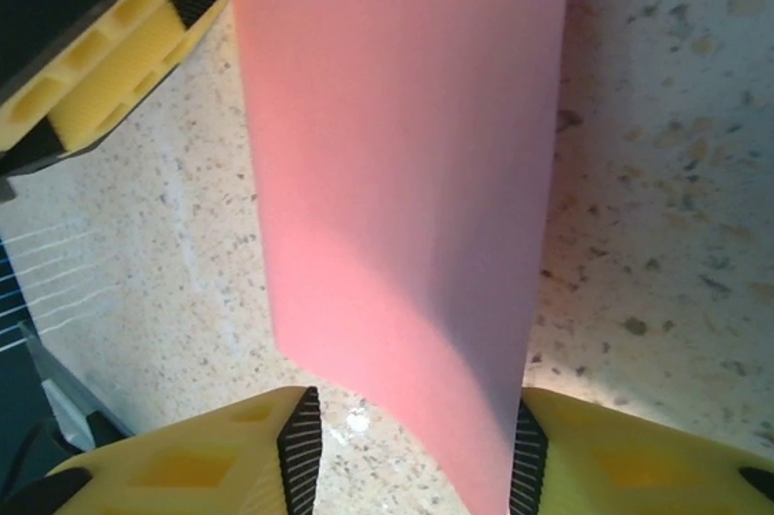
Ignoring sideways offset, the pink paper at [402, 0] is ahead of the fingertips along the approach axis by 3.9 cm.
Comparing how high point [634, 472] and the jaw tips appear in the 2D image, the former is lower.
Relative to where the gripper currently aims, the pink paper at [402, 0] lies 0.2 cm to the left and 6.3 cm up.
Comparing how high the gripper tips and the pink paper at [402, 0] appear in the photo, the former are lower.
